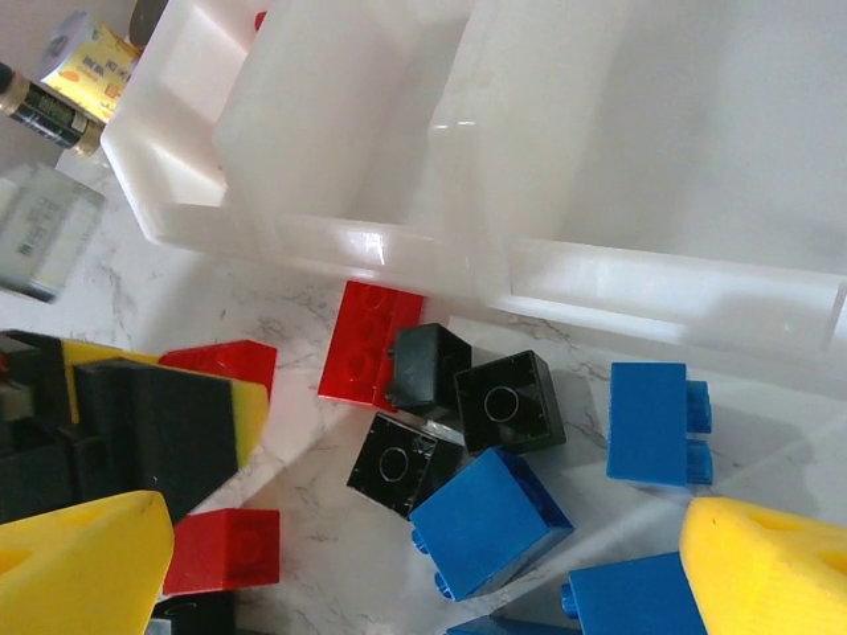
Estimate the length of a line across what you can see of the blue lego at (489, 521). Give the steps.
Actual size ~ 4.4 cm
Endpoints: (435, 563), (540, 484)
Size in pixels = sqrt((540 - 435)**2 + (563 - 484)**2) = 131 px
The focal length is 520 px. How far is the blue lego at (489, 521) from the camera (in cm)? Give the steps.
Depth = focal length * actual size / size in pixels = 520 * 4.4 / 131 = 17.5 cm
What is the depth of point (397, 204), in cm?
27.0
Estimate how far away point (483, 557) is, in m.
0.162
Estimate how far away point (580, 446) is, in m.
0.189
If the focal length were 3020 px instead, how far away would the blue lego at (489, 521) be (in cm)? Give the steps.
Depth = focal length * actual size / size in pixels = 3020 * 4.4 / 131 = 101.4 cm
